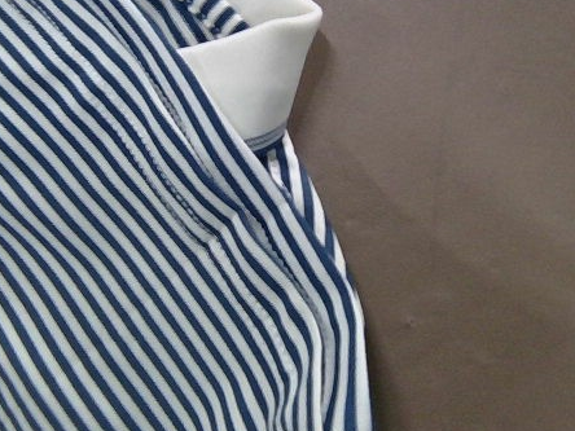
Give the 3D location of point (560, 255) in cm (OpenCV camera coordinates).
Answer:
(8.1, 1.2, 18.2)

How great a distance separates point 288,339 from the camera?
18.5 centimetres

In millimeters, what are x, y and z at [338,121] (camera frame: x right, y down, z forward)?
(17, -31, 193)

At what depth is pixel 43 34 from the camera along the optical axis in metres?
0.196

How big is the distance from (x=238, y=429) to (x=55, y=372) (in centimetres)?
6.3

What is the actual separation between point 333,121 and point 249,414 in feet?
0.311

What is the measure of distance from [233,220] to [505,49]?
0.100 meters

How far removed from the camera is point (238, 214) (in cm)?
18.6

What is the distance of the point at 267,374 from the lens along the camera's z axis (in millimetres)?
186

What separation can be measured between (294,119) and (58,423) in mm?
124

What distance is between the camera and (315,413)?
168 mm

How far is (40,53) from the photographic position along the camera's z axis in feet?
0.642

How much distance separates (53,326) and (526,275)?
5.89 inches

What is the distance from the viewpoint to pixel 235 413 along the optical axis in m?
0.185

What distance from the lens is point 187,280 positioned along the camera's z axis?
0.624 ft

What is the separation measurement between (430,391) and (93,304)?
0.358 feet

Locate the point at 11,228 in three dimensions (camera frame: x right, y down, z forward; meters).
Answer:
(-0.093, 0.004, 0.198)

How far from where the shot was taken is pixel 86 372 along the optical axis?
0.194m
